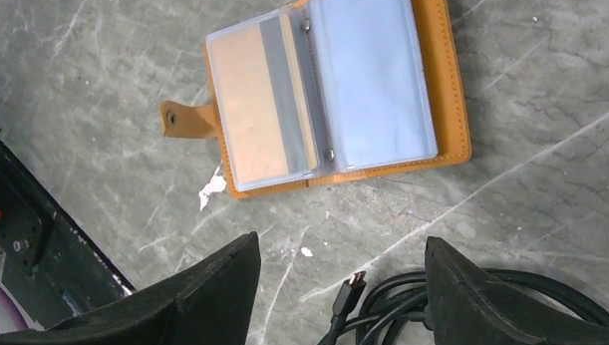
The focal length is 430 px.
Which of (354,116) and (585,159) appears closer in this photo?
(585,159)

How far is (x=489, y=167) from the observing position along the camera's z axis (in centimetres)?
19.9

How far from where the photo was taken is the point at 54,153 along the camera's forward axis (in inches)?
16.02

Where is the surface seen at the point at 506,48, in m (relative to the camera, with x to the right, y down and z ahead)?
(0.093, -0.057, 0.191)

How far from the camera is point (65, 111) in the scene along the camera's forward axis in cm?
39.1

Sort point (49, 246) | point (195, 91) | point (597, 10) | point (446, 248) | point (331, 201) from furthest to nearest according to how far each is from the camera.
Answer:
point (49, 246), point (195, 91), point (331, 201), point (597, 10), point (446, 248)

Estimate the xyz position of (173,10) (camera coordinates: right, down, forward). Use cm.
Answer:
(-8.6, -10.9, 30.7)

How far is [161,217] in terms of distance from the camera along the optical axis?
0.336m

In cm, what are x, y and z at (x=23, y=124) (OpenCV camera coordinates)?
(-25.6, -4.4, 43.1)

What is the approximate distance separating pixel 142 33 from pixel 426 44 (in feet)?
0.719

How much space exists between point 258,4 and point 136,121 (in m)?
0.137

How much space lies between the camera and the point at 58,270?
0.421 m

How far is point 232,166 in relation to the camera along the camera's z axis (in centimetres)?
26.7

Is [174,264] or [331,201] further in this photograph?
[174,264]

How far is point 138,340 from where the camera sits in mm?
70

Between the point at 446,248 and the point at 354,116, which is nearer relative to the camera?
the point at 446,248

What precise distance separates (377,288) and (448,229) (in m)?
0.049

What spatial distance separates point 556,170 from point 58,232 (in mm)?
412

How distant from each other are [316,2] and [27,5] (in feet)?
0.993

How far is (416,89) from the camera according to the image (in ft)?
0.638

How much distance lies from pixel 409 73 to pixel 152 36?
8.03 inches

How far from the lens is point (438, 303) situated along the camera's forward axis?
0.115 metres

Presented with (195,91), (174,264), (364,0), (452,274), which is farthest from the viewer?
(174,264)
